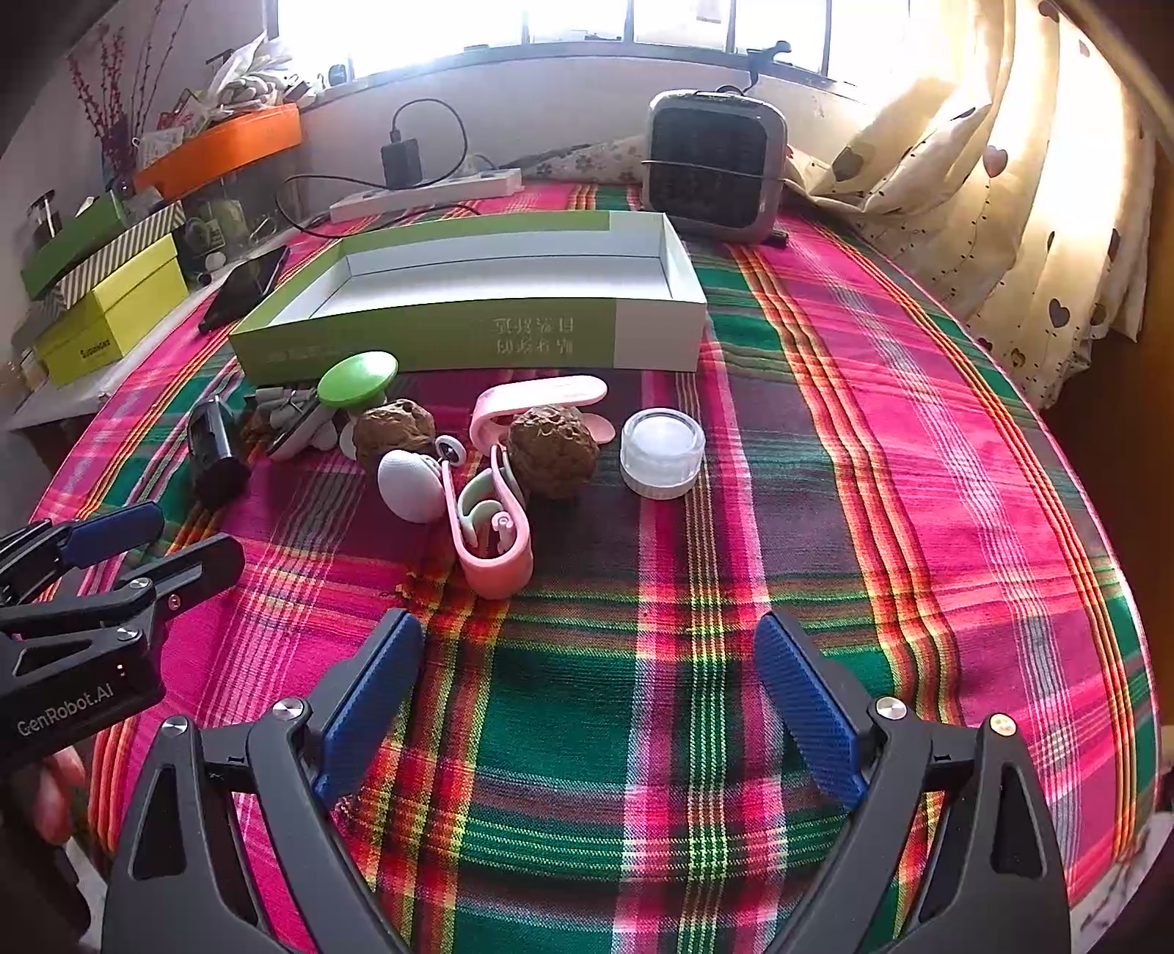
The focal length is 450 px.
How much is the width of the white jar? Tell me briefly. Edge to edge, the white jar spans 1.1 inches.
